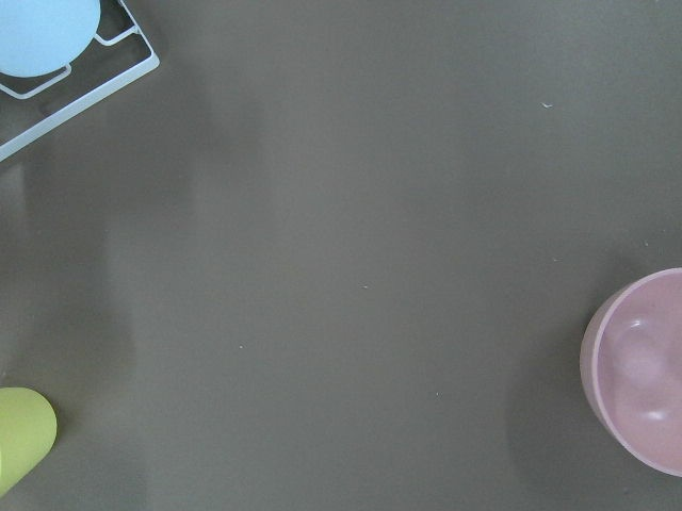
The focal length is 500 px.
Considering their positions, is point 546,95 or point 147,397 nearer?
point 147,397

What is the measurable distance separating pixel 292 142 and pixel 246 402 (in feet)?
0.64

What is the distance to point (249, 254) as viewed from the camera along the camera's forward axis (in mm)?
367

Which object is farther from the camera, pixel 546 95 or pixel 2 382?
pixel 546 95

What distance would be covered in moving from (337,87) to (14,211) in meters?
0.26

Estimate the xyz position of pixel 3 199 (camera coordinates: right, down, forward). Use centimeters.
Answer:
(-24.7, -4.3, 36.1)

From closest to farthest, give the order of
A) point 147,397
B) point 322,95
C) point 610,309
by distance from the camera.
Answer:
point 610,309 → point 147,397 → point 322,95

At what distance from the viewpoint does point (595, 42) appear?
39.4 cm

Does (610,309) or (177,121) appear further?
(177,121)

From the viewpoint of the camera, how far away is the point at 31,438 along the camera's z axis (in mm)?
313

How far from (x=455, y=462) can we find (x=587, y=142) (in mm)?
266

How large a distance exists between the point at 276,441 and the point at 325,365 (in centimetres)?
6.4

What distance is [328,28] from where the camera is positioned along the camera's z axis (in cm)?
38.3

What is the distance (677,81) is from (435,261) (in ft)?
0.81

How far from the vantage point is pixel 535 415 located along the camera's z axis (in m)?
0.37

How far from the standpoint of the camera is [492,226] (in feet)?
1.24

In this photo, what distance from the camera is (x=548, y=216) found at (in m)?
0.38

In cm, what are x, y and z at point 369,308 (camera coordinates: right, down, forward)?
(2.1, 3.7, 36.9)

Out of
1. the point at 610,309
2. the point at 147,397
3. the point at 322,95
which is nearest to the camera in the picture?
the point at 610,309

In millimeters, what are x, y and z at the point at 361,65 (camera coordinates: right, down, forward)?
(16, -149, 383)

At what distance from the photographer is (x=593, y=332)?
0.34 metres

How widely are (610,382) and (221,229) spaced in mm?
312

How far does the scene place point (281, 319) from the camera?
0.36m
